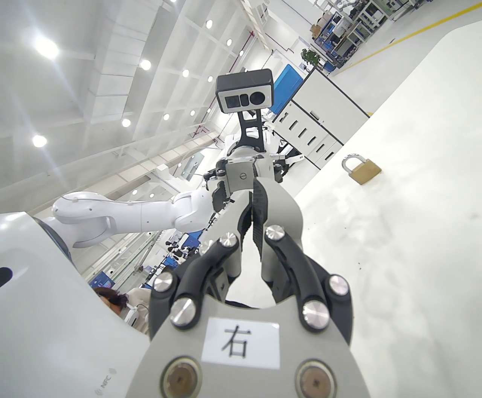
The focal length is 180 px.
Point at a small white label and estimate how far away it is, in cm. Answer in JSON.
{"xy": [231, 342], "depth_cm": 4.7}
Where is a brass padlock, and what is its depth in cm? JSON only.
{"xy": [367, 169], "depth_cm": 31.3}
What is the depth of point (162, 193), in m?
5.872
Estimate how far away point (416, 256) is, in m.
0.177
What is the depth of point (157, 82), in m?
4.178
